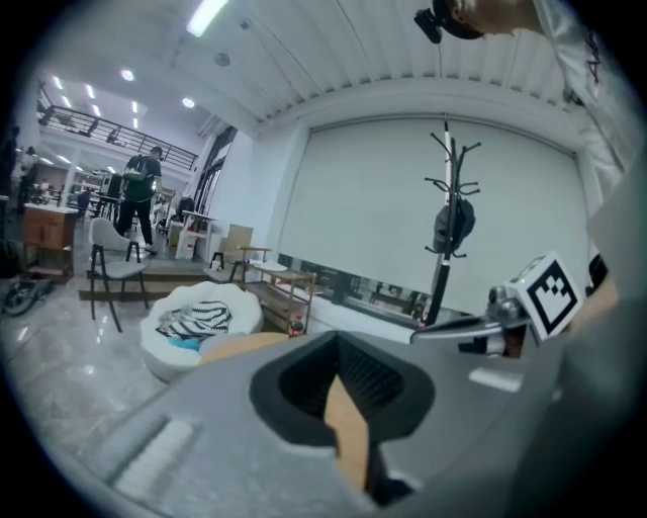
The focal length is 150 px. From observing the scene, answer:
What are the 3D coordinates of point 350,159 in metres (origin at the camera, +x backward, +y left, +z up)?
(-1.575, -0.233, 1.100)

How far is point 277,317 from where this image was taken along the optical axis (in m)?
1.462

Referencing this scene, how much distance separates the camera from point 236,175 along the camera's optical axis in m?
2.385

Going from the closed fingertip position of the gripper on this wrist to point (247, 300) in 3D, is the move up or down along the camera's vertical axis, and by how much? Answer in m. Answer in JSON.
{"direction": "down", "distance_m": 0.301}

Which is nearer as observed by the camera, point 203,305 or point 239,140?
point 203,305

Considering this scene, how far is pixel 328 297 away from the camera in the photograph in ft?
5.442

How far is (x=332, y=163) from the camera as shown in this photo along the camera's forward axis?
1.683 m

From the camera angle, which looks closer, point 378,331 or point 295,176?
point 378,331

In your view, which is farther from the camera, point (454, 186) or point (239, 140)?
point (239, 140)

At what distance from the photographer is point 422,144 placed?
3.972 ft

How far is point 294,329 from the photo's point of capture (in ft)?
2.107

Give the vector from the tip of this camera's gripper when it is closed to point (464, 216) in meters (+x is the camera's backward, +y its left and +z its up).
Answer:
(-0.500, -0.667, 0.252)

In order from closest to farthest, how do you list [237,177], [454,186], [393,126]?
[454,186], [393,126], [237,177]

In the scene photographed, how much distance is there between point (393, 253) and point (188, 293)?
1.782 metres

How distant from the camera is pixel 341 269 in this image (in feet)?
5.013

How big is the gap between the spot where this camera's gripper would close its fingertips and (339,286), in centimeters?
150.0

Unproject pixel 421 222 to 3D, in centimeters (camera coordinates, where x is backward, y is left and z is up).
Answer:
(-121.4, -79.9, 29.4)

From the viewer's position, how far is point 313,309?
1.398 meters

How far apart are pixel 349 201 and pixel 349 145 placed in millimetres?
761

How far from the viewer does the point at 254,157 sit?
2166 millimetres

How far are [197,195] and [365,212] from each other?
6141 millimetres

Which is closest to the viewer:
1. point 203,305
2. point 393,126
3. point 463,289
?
point 203,305

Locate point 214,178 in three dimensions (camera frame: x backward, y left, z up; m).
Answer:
(-3.733, 3.504, 2.349)

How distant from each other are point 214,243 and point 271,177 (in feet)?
4.810

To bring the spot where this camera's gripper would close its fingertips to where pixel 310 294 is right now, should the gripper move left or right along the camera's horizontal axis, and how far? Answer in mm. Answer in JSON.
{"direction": "left", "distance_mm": 164}

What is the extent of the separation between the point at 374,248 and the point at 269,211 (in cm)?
132.0

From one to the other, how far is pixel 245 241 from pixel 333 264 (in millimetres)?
1288
